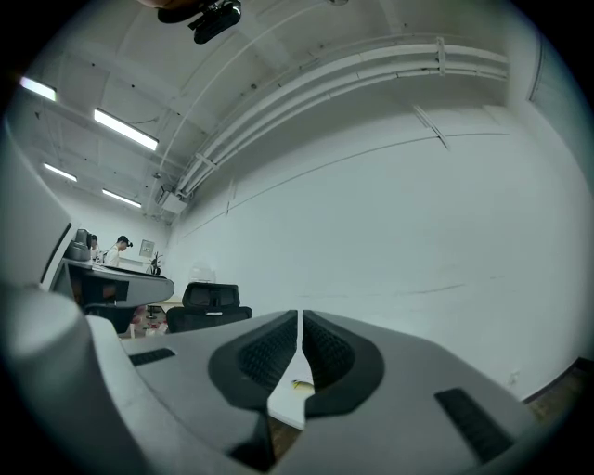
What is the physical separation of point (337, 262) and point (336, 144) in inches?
45.53

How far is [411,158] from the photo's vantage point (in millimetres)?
801

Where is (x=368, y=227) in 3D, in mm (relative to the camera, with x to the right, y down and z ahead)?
(461, -82, 869)

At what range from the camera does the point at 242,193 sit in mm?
1872

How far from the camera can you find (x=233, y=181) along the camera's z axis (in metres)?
2.16

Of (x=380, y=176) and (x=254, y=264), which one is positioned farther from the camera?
(x=254, y=264)

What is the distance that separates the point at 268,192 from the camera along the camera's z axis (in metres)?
1.53

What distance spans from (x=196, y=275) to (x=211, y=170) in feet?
5.38

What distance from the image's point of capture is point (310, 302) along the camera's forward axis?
3.059 ft

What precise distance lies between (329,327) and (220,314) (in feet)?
2.86

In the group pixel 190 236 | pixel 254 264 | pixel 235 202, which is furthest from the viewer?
pixel 190 236

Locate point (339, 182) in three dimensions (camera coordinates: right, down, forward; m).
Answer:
(0.337, -0.476, 1.081)

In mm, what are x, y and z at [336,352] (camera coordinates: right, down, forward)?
(22, 64, 66)

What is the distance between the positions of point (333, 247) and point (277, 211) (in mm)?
688

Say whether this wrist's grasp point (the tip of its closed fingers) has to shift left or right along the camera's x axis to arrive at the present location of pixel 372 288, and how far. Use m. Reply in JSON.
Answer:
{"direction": "right", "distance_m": 0.450}

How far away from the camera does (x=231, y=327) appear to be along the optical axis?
0.243 ft

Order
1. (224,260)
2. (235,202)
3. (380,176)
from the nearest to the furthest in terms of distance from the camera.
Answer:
(380,176)
(224,260)
(235,202)

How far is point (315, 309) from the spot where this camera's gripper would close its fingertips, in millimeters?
906

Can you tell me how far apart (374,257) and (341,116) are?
1.66 metres

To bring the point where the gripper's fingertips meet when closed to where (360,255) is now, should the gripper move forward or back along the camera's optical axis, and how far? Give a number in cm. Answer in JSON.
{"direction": "forward", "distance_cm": 74.2}

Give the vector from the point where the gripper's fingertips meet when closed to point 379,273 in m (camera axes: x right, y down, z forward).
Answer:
(0.489, 0.145, 0.652)

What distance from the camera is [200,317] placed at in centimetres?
63.1

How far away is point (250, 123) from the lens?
54.61 inches

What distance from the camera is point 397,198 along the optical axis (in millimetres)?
806

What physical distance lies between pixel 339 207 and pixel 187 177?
8.770ft

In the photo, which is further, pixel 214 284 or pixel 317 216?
pixel 317 216

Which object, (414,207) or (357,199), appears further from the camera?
(357,199)
